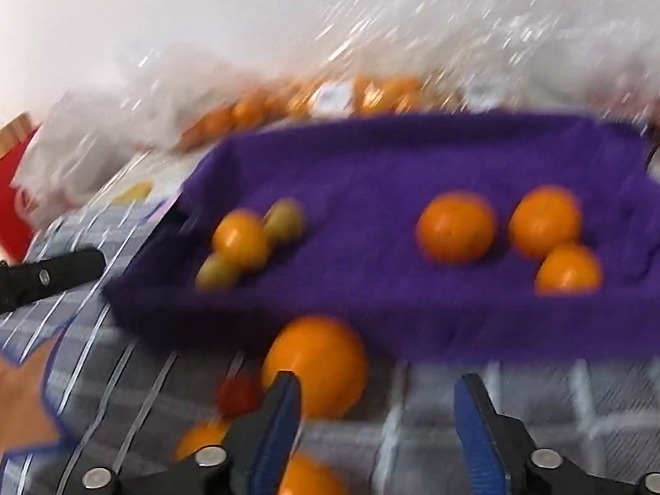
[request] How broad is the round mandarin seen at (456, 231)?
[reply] Approximately 0.044 m.
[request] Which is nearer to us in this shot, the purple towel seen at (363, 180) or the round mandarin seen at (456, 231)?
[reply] It looks like the round mandarin is nearer.
